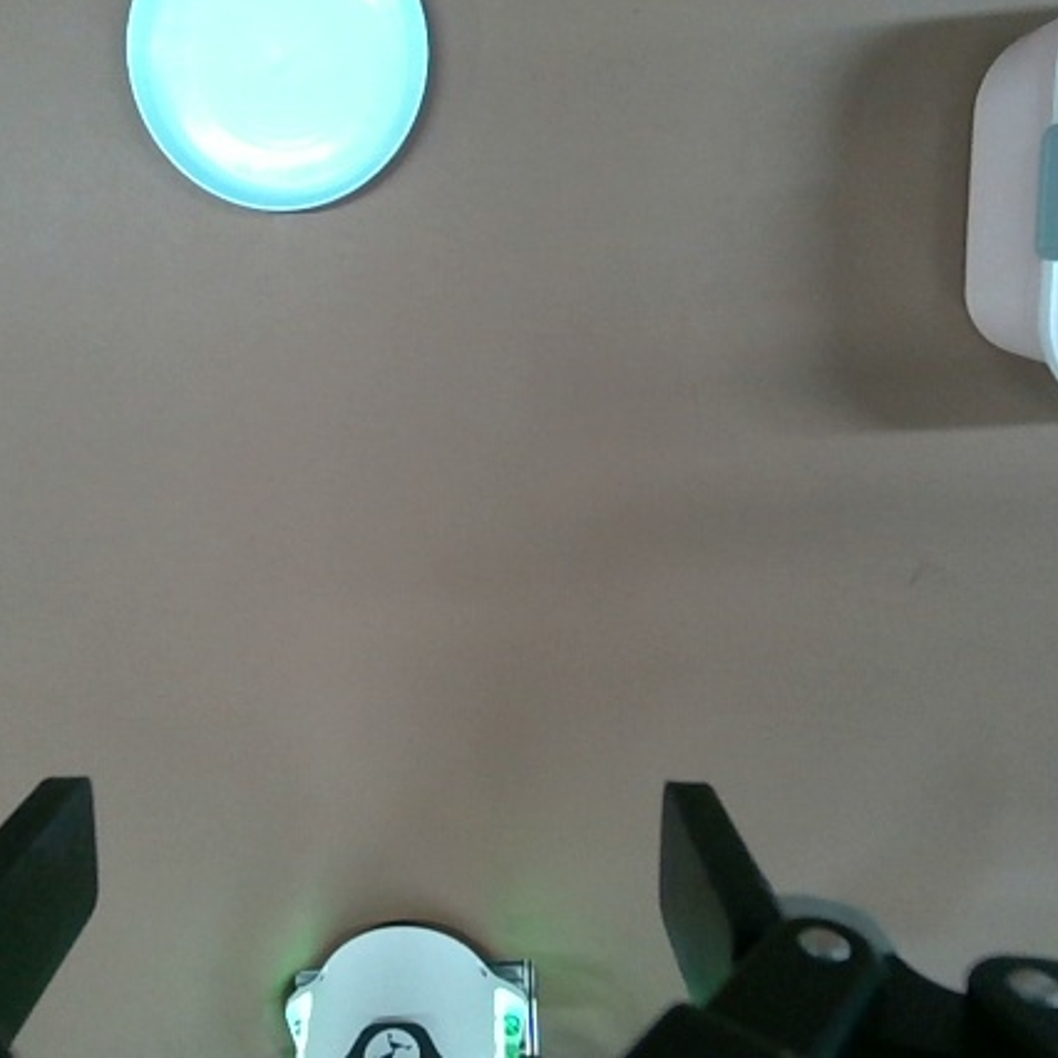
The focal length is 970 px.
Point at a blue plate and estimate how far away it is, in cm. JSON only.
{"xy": [281, 50], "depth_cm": 59.5}
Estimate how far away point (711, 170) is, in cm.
61.3
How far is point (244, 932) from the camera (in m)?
0.750
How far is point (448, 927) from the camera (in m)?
0.745
